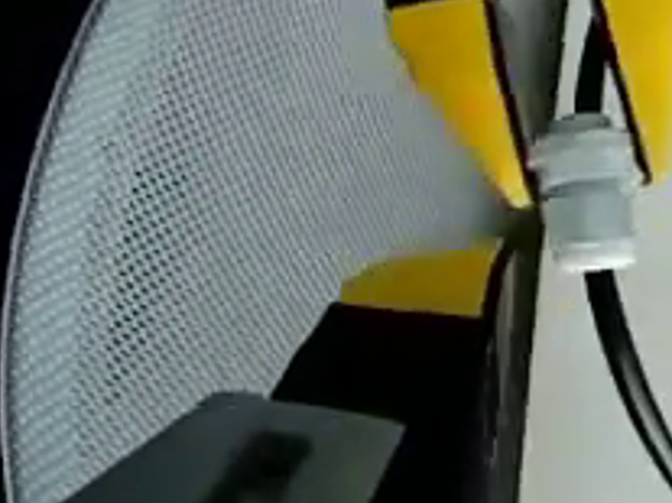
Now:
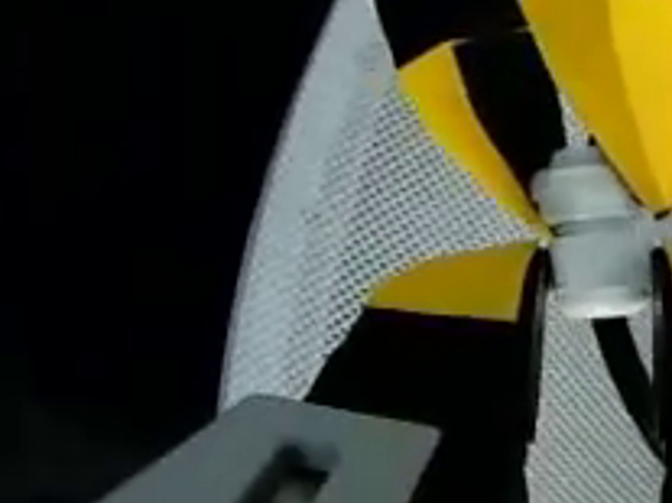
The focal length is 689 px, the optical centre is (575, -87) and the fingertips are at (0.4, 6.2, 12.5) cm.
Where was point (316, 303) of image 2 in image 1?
[110, 243]
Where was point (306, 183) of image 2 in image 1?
[105, 107]
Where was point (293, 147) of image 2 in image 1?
[91, 63]
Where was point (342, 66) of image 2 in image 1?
out of view
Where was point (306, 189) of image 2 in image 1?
[105, 114]
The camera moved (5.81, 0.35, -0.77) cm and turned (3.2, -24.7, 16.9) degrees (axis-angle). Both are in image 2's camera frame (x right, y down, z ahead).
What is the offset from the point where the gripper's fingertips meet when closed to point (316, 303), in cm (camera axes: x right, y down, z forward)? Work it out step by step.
Same point in image 1: (110, 243)
Lens distortion: too large to triangulate
Depth ~ 19.8 cm
Right of the camera ~ -9.0 cm
Down from the camera ~ 13.5 cm
From the fingertips = (right, down, depth) - fingertips = (-9.0, 13.5, 19.8) - (0.4, 6.2, 12.5) = (-9.4, 7.3, 7.3) cm
Would closing now pinch that exact spot? no
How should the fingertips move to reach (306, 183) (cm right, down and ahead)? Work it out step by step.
Same point in image 1: (105, 107)
Lens distortion: too large to triangulate
Depth ~ 23.0 cm
Right of the camera ~ -10.1 cm
Down from the camera ~ 10.1 cm
From the fingertips = (right, down, depth) - fingertips = (-10.1, 10.1, 23.0) - (0.4, 6.2, 12.5) = (-10.5, 3.9, 10.5) cm
Would closing now pinch that exact spot? no
